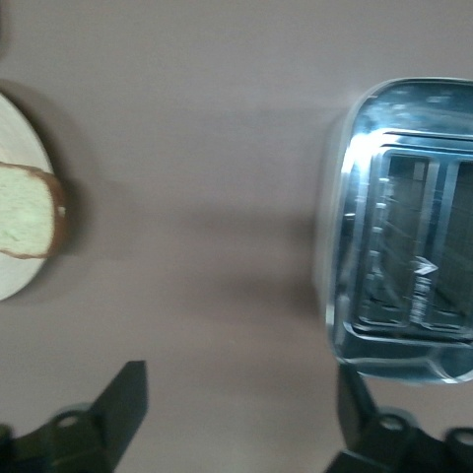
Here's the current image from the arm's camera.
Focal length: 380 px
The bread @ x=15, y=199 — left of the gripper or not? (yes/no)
Yes.
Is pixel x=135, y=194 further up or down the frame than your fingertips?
Pixel x=135, y=194 is further up in the frame.
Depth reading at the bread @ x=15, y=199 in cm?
45.0 cm.
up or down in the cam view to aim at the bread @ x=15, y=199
Shift up.
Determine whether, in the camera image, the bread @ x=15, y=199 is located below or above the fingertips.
The bread @ x=15, y=199 appears above the fingertips in the camera image.
